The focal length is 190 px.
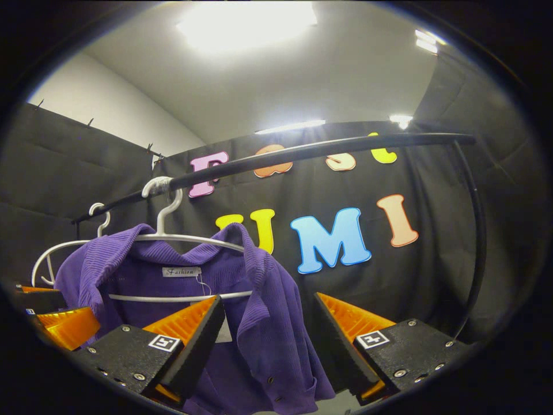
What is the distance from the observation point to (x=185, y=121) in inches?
80.56

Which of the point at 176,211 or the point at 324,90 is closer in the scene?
the point at 176,211

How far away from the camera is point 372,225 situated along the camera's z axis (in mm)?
838

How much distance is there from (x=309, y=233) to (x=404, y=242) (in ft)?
1.70

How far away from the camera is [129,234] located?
0.559ft

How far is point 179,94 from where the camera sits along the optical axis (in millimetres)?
1513

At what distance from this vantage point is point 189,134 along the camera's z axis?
2.19 meters

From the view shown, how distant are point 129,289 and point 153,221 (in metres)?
0.98

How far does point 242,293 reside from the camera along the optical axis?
0.24 metres

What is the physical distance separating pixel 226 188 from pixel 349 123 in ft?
3.26

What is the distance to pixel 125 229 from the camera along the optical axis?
0.79 meters

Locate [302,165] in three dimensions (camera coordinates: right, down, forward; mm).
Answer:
(155, -281, 1048)

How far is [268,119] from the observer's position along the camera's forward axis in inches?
95.48

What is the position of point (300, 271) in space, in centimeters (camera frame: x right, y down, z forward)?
(11.5, 33.9, 80.9)

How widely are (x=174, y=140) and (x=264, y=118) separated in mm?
1306

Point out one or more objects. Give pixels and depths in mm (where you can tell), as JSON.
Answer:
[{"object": "black clothes rail", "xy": [334, 148], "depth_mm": 182}, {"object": "white hanger", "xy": [173, 236]}]

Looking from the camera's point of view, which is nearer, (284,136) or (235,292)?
(235,292)

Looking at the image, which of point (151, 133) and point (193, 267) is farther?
point (151, 133)
